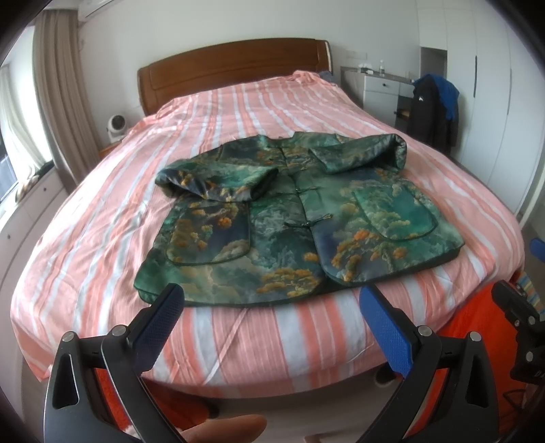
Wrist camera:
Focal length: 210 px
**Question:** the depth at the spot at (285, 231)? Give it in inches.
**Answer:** Close to 12.7in.

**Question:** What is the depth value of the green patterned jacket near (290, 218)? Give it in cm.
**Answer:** Depth: 34.9cm.

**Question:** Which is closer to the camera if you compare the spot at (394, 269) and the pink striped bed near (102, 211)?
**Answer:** Looks like the spot at (394, 269).

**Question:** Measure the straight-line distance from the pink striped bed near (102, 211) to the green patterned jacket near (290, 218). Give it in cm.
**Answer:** 53.3cm or so.

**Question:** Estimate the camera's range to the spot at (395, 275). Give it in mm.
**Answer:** Close to 245mm.

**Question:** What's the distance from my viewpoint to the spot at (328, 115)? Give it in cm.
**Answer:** Maybe 98.0cm.

